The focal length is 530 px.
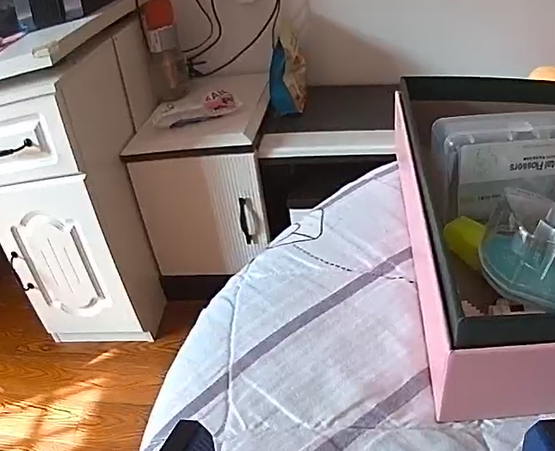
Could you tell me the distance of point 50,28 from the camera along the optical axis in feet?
3.254

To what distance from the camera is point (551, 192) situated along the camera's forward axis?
277mm

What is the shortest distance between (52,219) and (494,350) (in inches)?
40.48

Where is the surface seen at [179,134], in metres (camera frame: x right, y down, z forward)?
(-0.214, -0.197, 1.127)

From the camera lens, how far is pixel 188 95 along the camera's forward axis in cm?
126.0

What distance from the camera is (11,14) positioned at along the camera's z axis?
1.149m

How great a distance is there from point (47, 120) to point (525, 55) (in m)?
1.135

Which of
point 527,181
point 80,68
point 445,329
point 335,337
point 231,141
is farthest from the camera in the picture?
point 231,141

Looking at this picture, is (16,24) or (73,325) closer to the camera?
(16,24)

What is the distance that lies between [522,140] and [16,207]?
1028 millimetres

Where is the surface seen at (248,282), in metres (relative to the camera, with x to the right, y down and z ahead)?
(-0.016, 0.030, 0.283)

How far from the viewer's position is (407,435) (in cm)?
19.2

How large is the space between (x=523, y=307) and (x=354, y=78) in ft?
4.016

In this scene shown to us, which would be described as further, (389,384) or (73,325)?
(73,325)

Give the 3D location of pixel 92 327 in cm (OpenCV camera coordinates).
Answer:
(-45.9, 23.5, 123.0)

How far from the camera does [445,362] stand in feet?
0.588

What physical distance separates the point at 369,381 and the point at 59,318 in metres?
1.174

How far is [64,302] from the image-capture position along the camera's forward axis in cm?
118.7

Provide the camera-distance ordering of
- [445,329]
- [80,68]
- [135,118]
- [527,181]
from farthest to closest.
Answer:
[135,118] > [80,68] > [527,181] > [445,329]

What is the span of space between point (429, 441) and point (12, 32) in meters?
1.219

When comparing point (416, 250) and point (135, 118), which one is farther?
point (135, 118)

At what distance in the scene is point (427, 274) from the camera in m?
0.230

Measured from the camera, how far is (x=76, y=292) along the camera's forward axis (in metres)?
1.162
